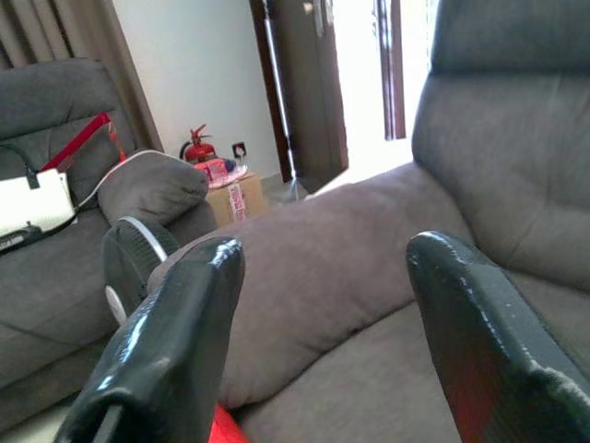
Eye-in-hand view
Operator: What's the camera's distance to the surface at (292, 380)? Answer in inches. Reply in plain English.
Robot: Estimated at 20.0 inches.
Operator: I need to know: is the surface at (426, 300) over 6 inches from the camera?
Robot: No.
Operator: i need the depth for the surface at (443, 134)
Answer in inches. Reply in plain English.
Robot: Somewhere near 28.6 inches.
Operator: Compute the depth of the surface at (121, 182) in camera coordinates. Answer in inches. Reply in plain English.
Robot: The depth is 43.6 inches.
